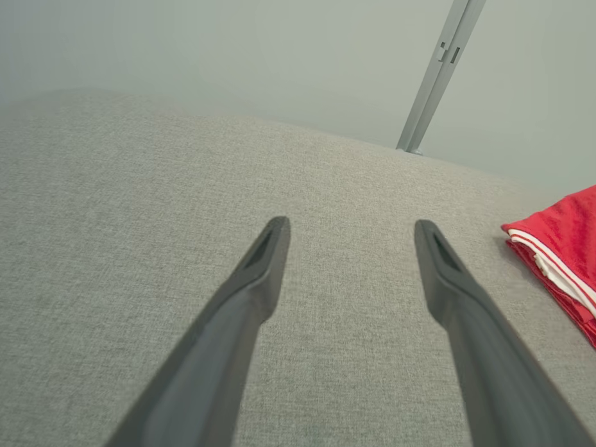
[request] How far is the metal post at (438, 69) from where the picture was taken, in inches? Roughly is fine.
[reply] 25 in
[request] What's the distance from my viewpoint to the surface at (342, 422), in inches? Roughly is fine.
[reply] 7 in
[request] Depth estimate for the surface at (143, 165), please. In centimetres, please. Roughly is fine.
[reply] 30 cm
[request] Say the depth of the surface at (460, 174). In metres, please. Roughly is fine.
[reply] 0.42 m
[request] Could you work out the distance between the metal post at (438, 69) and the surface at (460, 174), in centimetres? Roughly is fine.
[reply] 36 cm
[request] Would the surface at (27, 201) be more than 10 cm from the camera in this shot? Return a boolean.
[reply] true
